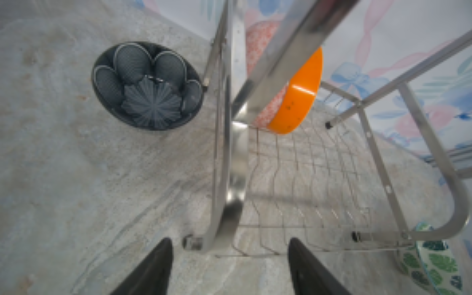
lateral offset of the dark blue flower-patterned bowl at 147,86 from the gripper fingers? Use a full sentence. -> To be in line with the dark blue flower-patterned bowl at 147,86, the fingertips should slide 11.6 centimeters left.
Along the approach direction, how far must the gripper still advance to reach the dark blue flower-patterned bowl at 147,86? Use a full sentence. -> Only counting the approach direction, the dark blue flower-patterned bowl at 147,86 is forward of the fingertip plane by 18.3 centimeters.
